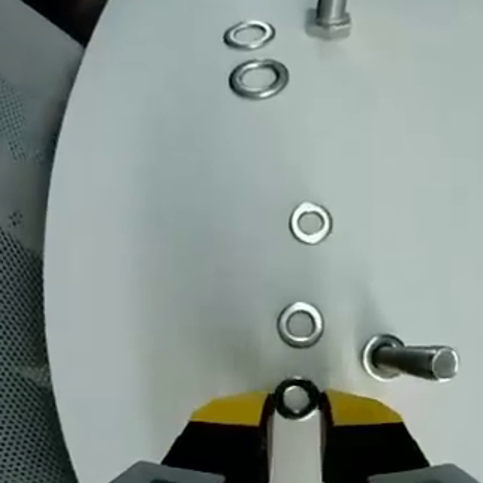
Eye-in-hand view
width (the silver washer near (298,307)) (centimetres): 2
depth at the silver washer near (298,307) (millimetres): 133
